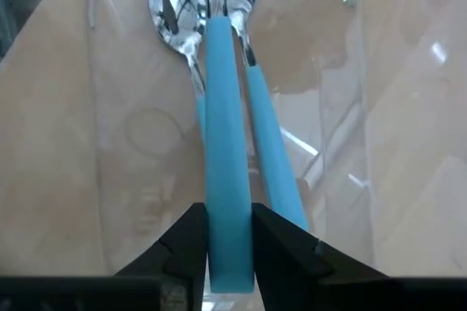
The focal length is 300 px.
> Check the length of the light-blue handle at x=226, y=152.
It's 92 millimetres long.
